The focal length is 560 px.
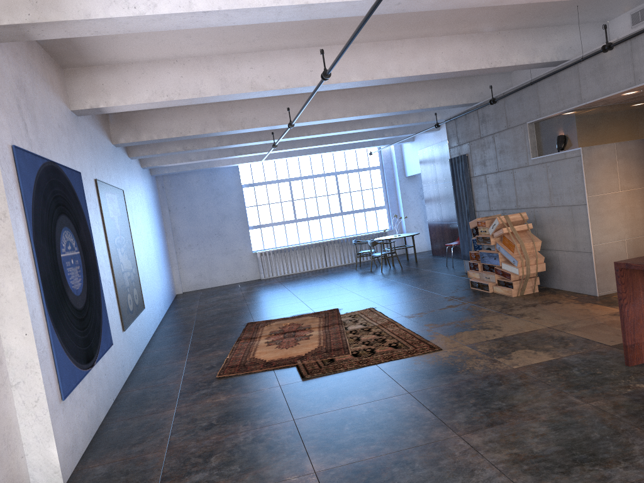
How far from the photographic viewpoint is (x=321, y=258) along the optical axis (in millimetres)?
17732

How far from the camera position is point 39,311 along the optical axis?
4.45 metres

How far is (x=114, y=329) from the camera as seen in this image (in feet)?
23.3

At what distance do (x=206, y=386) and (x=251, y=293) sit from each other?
790cm

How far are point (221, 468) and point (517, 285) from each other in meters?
6.01

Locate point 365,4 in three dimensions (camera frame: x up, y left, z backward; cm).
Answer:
(210, -17, -469)

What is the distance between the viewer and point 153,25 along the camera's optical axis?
444cm

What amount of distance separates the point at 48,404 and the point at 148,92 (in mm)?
4142

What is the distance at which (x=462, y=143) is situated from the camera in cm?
1139

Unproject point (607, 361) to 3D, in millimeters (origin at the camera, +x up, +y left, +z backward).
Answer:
(-1018, -2475, -5269)

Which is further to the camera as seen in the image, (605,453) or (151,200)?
(151,200)

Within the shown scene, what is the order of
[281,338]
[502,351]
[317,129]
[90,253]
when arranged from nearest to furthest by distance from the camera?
[502,351]
[90,253]
[281,338]
[317,129]

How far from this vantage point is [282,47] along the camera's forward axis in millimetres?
7190

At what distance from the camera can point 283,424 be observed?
16.1 feet

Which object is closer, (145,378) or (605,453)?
(605,453)

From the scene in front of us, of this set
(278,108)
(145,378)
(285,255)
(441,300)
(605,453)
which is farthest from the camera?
(285,255)

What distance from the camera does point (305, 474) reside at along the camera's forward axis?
3913mm

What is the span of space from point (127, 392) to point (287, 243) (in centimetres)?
1127

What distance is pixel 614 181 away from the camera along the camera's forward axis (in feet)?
26.2

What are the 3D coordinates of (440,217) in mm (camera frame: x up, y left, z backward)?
(1010, -2677, -15726)

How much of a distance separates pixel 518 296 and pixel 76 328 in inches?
251

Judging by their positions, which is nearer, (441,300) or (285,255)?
(441,300)

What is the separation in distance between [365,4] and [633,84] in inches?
153
